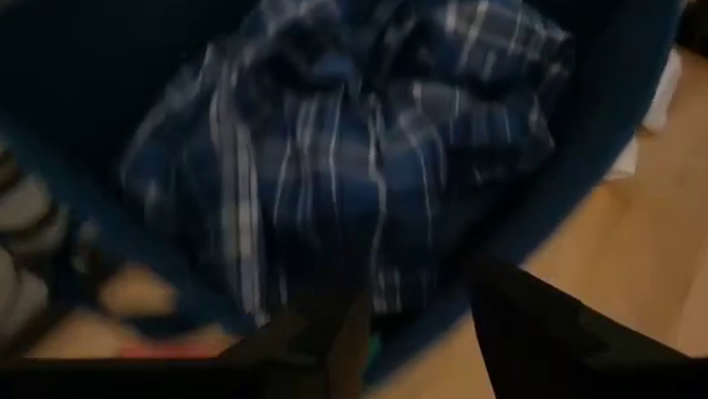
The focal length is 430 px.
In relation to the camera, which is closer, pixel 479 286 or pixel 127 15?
pixel 479 286

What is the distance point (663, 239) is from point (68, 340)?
1.996 ft

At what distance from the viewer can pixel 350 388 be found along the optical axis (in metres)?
0.082

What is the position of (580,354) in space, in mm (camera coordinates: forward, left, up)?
(58, -32, -22)

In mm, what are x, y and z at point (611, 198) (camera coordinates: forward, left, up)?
(486, -303, 2)

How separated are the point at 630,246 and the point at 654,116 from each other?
193mm

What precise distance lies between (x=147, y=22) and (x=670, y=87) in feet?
2.083

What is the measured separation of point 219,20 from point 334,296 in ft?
1.110

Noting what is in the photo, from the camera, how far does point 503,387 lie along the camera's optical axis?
85 mm

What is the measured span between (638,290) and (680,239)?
0.093 meters

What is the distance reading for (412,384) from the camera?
38.3 centimetres

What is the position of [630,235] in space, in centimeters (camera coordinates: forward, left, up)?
(46.2, -31.0, -4.0)

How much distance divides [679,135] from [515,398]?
619 mm

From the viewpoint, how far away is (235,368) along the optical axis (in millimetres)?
36

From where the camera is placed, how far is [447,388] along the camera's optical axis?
0.382m

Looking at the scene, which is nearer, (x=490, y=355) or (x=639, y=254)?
(x=490, y=355)

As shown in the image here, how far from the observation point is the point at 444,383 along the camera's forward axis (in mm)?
384

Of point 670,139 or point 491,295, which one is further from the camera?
point 670,139

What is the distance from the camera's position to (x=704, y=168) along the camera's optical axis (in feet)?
1.679

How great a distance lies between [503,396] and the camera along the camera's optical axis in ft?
0.269

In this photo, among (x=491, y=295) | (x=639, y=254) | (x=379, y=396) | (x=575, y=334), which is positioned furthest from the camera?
(x=639, y=254)

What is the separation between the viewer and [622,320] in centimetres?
41.5

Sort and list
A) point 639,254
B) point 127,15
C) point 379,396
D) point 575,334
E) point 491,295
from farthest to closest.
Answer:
point 639,254 → point 379,396 → point 127,15 → point 491,295 → point 575,334
